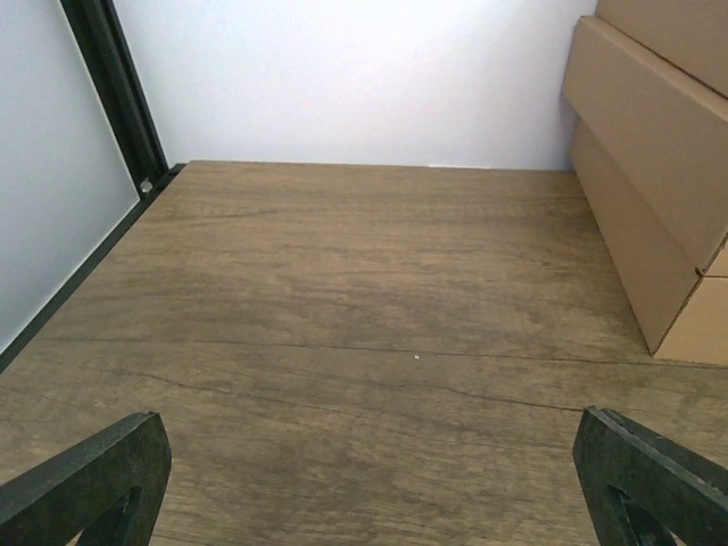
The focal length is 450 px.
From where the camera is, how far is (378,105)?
0.43 m

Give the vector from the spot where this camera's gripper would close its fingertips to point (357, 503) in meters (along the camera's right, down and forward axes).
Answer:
(-0.005, 0.064, 0.097)

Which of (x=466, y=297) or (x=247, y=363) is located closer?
(x=247, y=363)

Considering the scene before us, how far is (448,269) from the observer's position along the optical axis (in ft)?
1.03

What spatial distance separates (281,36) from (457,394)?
34.6cm

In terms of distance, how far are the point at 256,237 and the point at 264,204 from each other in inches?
1.96

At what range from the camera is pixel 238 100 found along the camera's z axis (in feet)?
1.44

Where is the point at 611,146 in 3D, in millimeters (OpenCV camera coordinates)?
(165, -89, 300)

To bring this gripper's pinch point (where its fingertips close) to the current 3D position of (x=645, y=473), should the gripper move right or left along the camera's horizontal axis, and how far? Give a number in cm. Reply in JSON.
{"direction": "right", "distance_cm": 4.5}

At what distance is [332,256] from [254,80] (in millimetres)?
216

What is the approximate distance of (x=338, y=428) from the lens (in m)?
0.22

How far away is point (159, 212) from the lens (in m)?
0.38

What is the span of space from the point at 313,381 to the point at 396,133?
0.952 ft

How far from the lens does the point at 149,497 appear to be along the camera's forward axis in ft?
0.29

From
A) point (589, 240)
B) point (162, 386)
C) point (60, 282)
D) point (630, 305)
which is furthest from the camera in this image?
point (60, 282)

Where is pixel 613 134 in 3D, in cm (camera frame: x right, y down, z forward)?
(16.6, -9.6, 29.8)

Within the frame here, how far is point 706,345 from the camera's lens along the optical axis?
235mm

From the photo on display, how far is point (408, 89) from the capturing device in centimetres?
41.6

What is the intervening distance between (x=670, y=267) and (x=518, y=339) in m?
0.09

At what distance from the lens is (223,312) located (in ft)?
0.94

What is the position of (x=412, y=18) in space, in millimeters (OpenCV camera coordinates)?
(37, -221, 379)

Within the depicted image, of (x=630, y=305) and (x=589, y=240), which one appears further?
(x=589, y=240)

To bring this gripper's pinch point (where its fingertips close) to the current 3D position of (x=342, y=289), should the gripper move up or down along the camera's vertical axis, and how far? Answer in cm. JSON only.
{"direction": "up", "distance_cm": 2.6}

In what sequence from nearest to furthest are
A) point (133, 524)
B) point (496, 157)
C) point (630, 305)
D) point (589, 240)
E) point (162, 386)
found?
point (133, 524) < point (162, 386) < point (630, 305) < point (589, 240) < point (496, 157)

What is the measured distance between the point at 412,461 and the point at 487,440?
0.04 m

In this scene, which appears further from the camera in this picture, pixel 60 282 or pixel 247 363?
pixel 60 282

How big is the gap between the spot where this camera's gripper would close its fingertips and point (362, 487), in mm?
119
